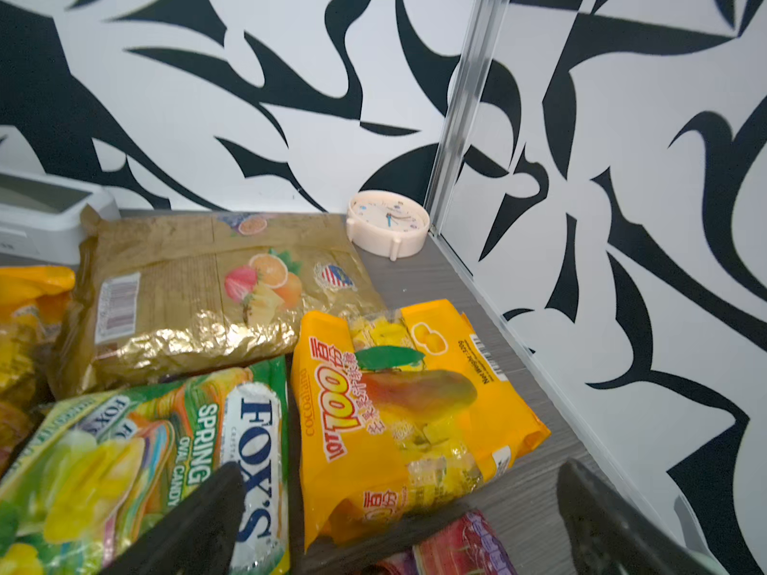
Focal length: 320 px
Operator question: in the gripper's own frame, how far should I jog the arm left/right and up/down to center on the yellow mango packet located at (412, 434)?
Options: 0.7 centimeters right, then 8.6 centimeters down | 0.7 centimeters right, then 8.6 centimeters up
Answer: 0.7 centimeters right, then 8.6 centimeters down
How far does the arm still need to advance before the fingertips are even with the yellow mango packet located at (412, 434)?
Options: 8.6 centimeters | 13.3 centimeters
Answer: 8.6 centimeters
